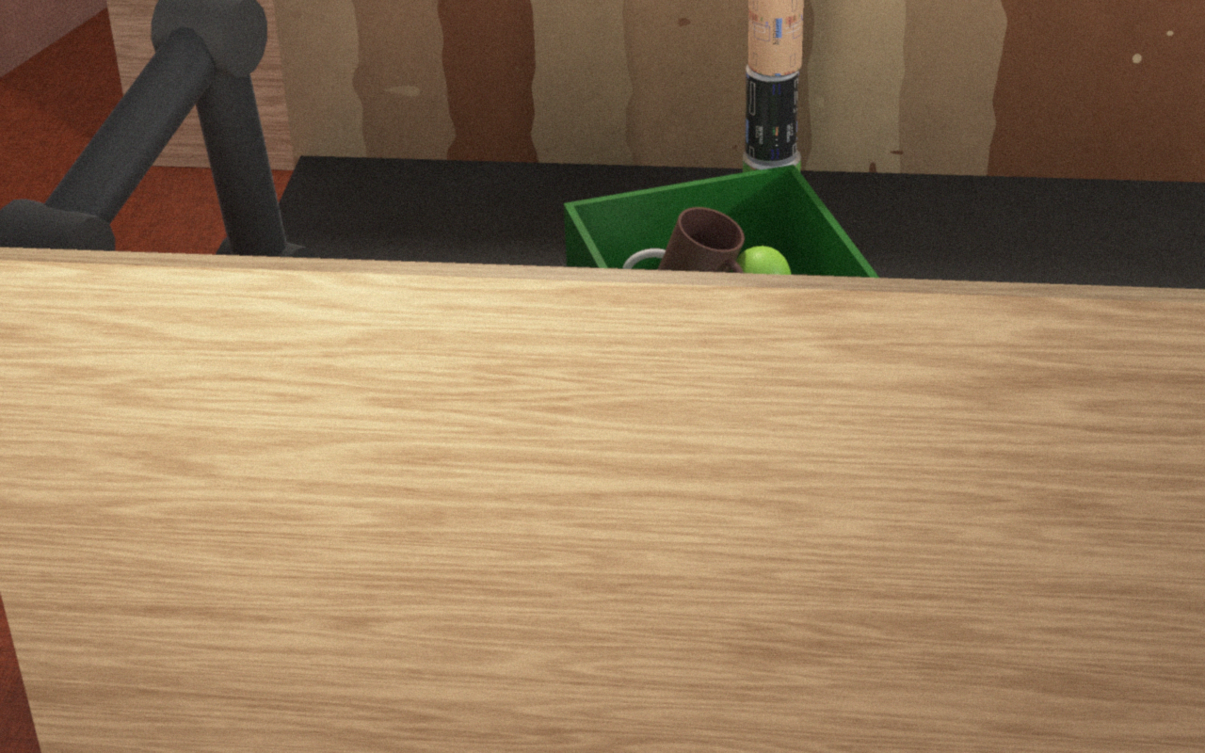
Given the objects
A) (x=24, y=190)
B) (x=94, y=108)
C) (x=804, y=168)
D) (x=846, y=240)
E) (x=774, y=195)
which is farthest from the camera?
(x=94, y=108)

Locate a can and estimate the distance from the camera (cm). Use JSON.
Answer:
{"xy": [771, 117], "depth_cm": 261.2}

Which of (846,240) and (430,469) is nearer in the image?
(430,469)

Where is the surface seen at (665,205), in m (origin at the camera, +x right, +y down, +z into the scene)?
(0.078, -0.212, 2.598)

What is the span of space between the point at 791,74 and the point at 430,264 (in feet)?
3.272

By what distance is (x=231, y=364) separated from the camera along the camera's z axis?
5.787 ft

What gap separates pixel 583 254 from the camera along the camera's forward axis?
2513 millimetres

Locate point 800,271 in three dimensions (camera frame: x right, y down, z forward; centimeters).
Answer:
(25.0, -13.3, 264.2)

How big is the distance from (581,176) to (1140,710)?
1250mm

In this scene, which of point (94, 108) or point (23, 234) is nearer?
point (23, 234)

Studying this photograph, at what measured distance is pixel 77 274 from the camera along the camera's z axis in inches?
68.01

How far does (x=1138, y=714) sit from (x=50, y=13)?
368.6cm

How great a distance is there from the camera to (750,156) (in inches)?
104.71

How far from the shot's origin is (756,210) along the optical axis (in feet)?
8.665

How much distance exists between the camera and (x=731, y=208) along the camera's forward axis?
2629 millimetres

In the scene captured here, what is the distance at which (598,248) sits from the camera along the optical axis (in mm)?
2605

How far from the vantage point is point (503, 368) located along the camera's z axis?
1.735m

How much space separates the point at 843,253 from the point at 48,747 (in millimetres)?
1064
